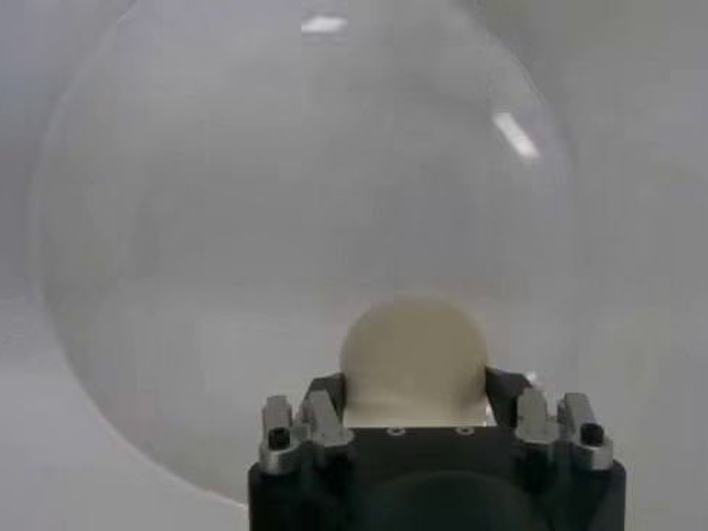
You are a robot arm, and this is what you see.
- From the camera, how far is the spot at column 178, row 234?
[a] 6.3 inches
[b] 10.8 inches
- b
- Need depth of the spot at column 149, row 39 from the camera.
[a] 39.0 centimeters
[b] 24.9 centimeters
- b
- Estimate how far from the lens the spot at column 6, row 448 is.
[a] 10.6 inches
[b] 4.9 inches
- a
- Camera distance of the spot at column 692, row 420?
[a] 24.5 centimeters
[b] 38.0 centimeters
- b
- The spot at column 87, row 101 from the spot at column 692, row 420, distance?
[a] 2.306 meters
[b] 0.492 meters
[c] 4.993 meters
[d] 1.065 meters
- b
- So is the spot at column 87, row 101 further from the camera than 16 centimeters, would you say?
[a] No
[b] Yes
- b
